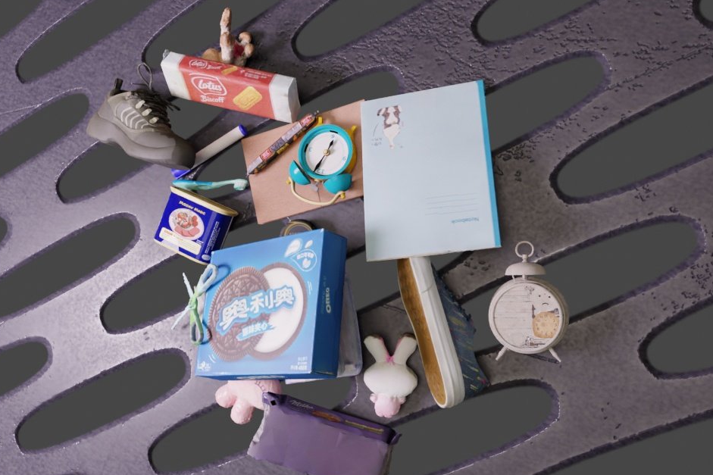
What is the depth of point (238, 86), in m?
1.062
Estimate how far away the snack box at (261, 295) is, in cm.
98.5
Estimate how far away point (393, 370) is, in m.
0.969
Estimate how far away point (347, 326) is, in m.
0.988
